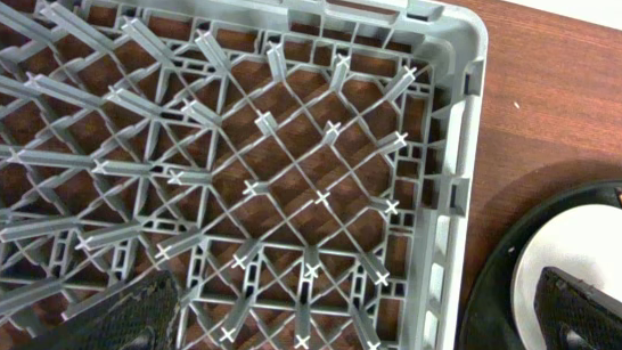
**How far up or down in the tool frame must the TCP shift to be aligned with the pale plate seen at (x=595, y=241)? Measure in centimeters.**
18.0 cm down.

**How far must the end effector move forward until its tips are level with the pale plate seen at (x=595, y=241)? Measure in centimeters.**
Approximately 24.4 cm.

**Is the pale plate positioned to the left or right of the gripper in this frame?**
Right.

